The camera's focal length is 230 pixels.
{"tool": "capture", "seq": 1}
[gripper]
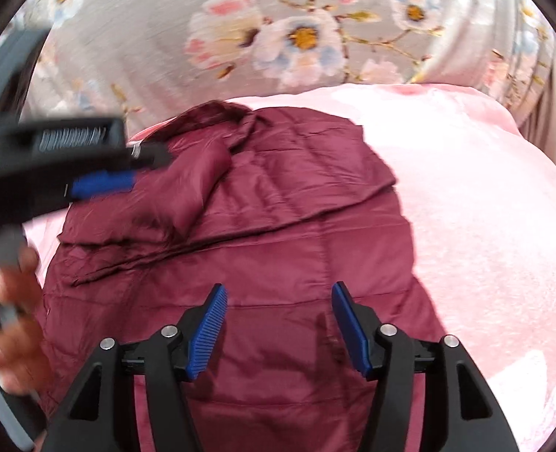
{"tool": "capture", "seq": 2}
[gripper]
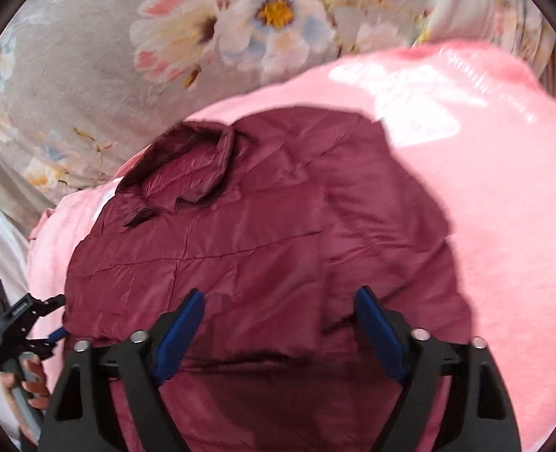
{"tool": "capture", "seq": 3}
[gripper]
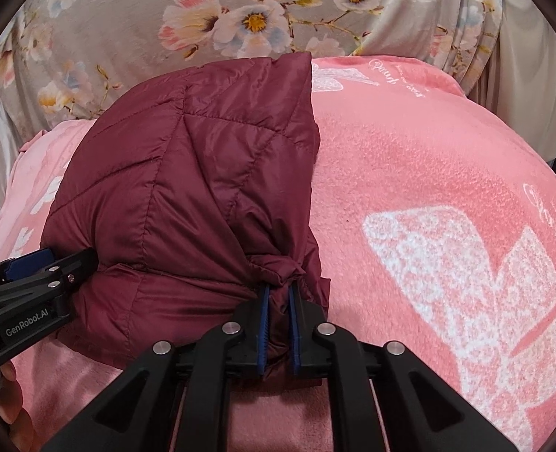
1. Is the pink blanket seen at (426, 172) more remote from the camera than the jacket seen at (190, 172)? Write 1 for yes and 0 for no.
1
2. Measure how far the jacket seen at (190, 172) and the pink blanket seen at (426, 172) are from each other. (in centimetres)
21cm
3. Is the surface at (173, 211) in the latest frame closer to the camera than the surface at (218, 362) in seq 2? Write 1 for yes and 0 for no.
1
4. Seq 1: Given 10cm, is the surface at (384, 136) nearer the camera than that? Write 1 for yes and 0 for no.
0
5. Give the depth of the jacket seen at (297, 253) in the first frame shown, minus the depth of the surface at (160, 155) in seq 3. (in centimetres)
7cm
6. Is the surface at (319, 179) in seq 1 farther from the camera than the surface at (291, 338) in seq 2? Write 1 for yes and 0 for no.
1
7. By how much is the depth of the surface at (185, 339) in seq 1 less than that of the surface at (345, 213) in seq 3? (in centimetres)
9cm
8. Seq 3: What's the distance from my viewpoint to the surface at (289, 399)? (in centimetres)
9cm
